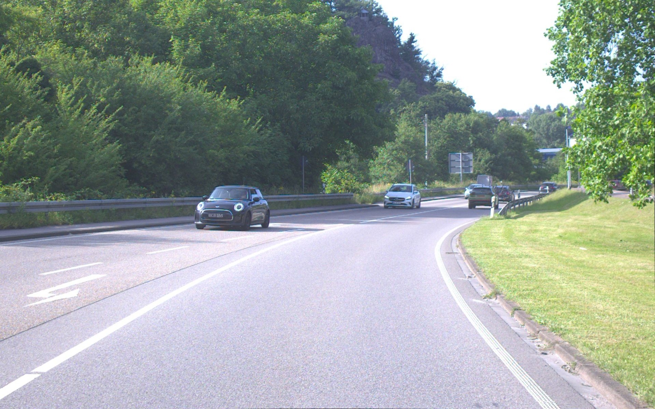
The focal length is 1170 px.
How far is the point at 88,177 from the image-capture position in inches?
1578

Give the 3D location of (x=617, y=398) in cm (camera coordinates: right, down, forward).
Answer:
(203, 137, 812)

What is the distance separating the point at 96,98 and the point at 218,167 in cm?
720

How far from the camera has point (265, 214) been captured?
37761mm

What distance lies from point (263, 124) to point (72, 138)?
1719 cm

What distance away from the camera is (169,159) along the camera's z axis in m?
46.1

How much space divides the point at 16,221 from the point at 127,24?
29251 millimetres

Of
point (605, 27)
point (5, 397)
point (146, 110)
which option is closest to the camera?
point (5, 397)

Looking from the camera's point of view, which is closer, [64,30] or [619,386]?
[619,386]

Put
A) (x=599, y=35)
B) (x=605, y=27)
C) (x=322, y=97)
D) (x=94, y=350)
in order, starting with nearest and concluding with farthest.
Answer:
(x=94, y=350)
(x=599, y=35)
(x=605, y=27)
(x=322, y=97)

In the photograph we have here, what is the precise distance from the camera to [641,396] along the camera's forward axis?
26.1 ft

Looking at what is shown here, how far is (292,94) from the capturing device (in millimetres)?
64154

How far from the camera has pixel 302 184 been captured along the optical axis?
65.4 metres

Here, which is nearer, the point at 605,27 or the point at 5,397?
the point at 5,397

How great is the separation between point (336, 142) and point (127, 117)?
79.9ft

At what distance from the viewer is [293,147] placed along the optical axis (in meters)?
63.3

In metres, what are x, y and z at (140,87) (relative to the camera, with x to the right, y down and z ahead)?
(-7.46, -4.51, 46.99)

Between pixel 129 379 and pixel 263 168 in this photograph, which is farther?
pixel 263 168

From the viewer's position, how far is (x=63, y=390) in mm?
8491

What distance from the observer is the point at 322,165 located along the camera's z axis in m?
70.9

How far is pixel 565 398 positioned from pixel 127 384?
10.6 feet

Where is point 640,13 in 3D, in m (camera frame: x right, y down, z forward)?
(7.87, -4.63, 29.16)

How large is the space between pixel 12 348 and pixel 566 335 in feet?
16.8
